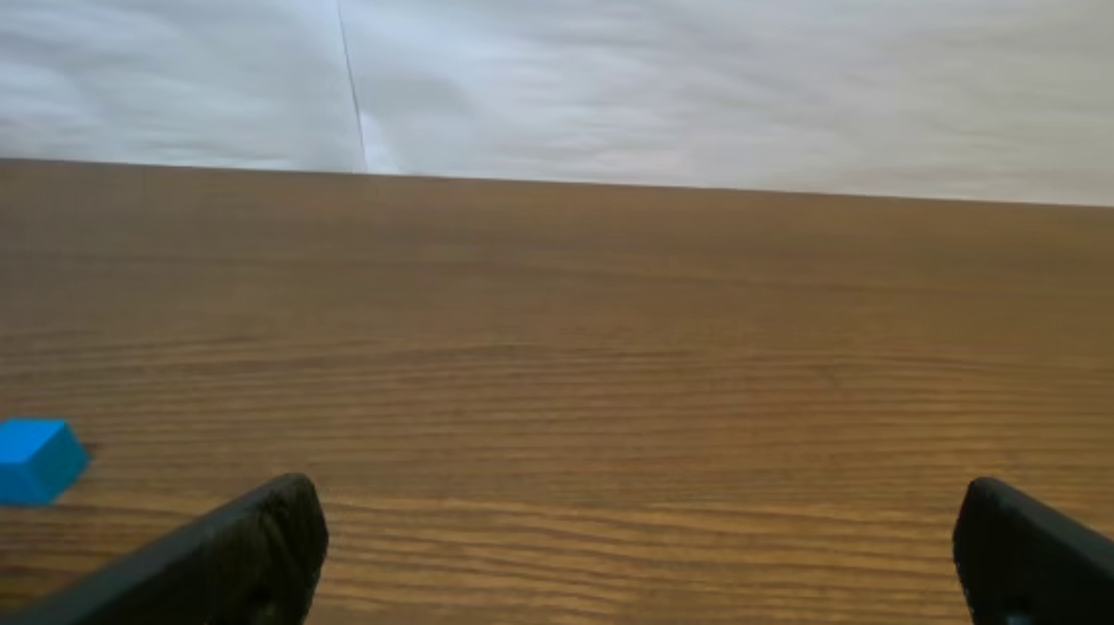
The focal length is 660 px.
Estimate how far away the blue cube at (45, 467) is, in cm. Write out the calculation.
Real size ~ 3.8 cm
Opposite edges: (45, 419), (45, 503)
Size in the image = 503 - 419 = 84 px
Distance = focal length * real size / size in the image = 660 * 3.8 / 84 = 29.9 cm
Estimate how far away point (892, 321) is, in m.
0.463
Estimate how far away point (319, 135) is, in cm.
60.4
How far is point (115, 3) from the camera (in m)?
0.538
